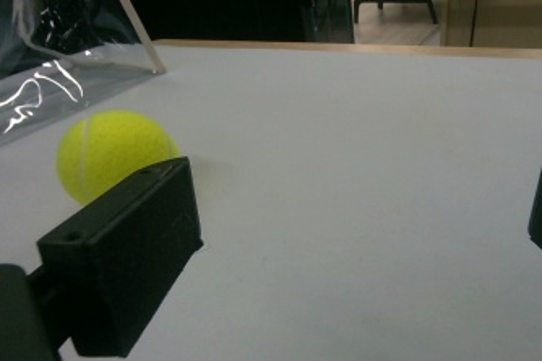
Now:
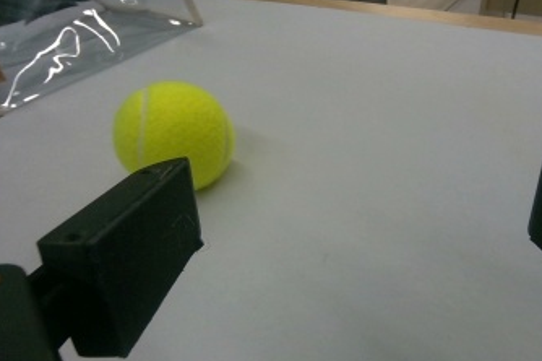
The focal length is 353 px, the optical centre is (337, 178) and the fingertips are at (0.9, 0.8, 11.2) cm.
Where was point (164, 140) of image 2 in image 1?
[105, 162]
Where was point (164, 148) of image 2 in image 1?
[105, 170]
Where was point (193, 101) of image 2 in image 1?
[135, 126]
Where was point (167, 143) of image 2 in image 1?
[108, 165]
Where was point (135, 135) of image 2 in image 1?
[76, 160]
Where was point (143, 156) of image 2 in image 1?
[85, 179]
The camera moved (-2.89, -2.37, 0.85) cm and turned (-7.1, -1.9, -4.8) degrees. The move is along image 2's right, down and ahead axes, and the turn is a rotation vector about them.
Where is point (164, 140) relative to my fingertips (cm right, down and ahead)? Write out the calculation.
In image 1: (105, 162)
Lens distortion: small
Without the rotation = (105, 162) rotated by (7.1, 1.9, 4.8) degrees = (122, 100)
Shift in x = 122 − 164 = -42 px
Pixels from centre = 122 − 337 = -215 px
Depth = (focal length × move right − pixels from centre × move ahead) ÷ shift = (353 × (-2.89) − (-215) × 0.85) ÷ (-42) = (-1020.17 − (-182.75)) ÷ (-42) = -837.42 ÷ (-42) = 19.9 cm
Right of the camera = (x − centre x) × depth ÷ focal length = (164 − 337) × 19.9 ÷ 353 = -9.8 cm
Down from the camera = (y − centre y) × depth ÷ focal length = (140 − 178) × 19.9 ÷ 353 = -2.1 cm
Offset = (right, down, depth) − fingertips = (-9.8, -2.1, 19.9) − (0.9, 0.8, 11.2) = (-10.7, -2.9, 8.7) cm
If I closed now, would that point be between the fingertips? no
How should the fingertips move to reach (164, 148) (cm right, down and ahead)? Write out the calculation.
In image 1: (105, 170)
Lens distortion: small
Without the rotation = (105, 170) rotated by (7.1, 1.9, 4.8) degrees = (122, 108)
Shift in x = 122 − 164 = -42 px
Pixels from centre = 122 − 337 = -215 px
Depth = (focal length × move right − pixels from centre × move ahead) ÷ shift = (353 × (-2.89) − (-215) × 0.85) ÷ (-42) = (-1020.17 − (-182.75)) ÷ (-42) = -837.42 ÷ (-42) = 19.9 cm
Right of the camera = (x − centre x) × depth ÷ focal length = (164 − 337) × 19.9 ÷ 353 = -9.8 cm
Down from the camera = (y − centre y) × depth ÷ focal length = (148 − 178) × 19.9 ÷ 353 = -1.7 cm
Offset = (right, down, depth) − fingertips = (-9.8, -1.7, 19.9) − (0.9, 0.8, 11.2) = (-10.7, -2.5, 8.7) cm
If I closed now, would that point be between the fingertips? no
